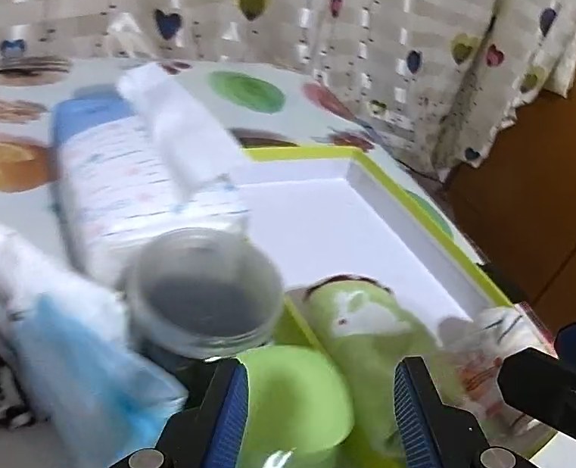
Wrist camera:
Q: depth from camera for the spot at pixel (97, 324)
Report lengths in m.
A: Roughly 0.191 m.
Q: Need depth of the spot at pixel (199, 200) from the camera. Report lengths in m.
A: Roughly 0.230 m.
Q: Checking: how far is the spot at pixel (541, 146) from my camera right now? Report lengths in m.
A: Roughly 0.935 m.
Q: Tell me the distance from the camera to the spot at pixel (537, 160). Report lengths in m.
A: Roughly 0.951 m.
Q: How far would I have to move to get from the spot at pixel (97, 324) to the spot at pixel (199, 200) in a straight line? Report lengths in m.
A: Roughly 0.079 m.
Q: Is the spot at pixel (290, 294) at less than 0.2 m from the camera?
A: No.
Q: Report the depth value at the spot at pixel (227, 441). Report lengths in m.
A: Roughly 0.092 m.
